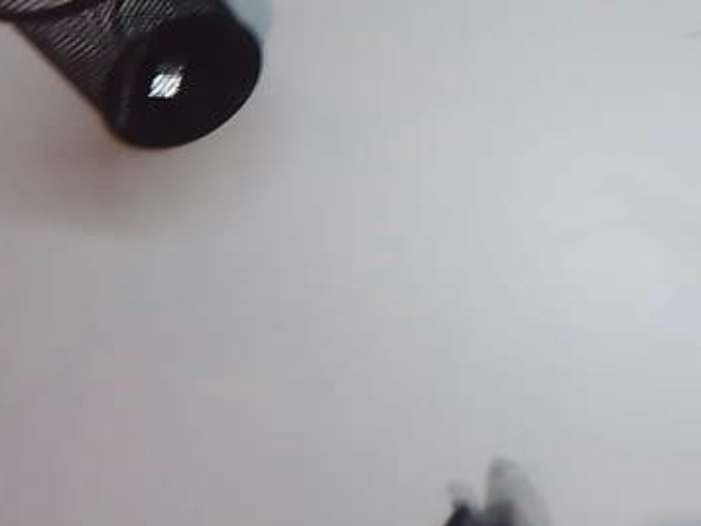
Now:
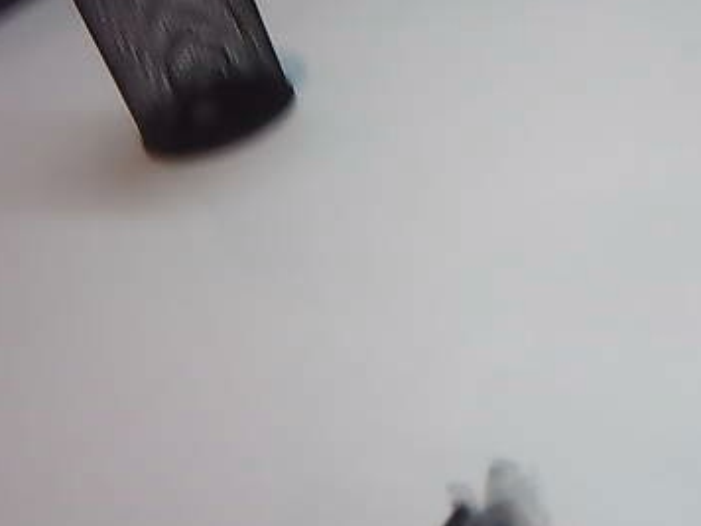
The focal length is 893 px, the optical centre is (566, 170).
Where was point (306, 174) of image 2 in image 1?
[284, 185]
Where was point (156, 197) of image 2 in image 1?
[128, 200]
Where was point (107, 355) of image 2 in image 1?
[110, 431]
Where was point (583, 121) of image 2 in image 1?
[579, 140]
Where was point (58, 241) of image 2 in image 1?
[34, 255]
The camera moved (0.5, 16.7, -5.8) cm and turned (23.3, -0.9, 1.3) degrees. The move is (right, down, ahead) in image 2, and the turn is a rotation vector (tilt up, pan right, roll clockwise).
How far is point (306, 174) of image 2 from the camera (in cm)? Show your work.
In image 1: (284, 185)
Lens distortion: small
Without the rotation = (284, 185) rotated by (-23.3, 0.9, -1.3) degrees = (278, 579)
Parallax in y = 579 - 174 = 405 px
Pixels from centre = 579 - 170 = 409 px
Depth = (focal length × move down - pixels from centre × move ahead) / parallax = (893 × 16.7 - 409 × (-5.8)) / 405 = (14913.1 - (-2372.2)) / 405 = 17285.3 / 405 = 42.7 cm
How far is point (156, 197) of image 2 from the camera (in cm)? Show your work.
In image 1: (128, 200)
Lens distortion: small
Without the rotation = (128, 200) rotated by (-23.3, 0.9, -1.3) degrees = (105, 600)
Parallax in y = 600 - 197 = 403 px
Pixels from centre = 600 - 170 = 430 px
Depth = (focal length × move down - pixels from centre × move ahead) / parallax = (893 × 16.7 - 430 × (-5.8)) / 403 = (14913.1 - (-2494)) / 403 = 17407.1 / 403 = 43.2 cm
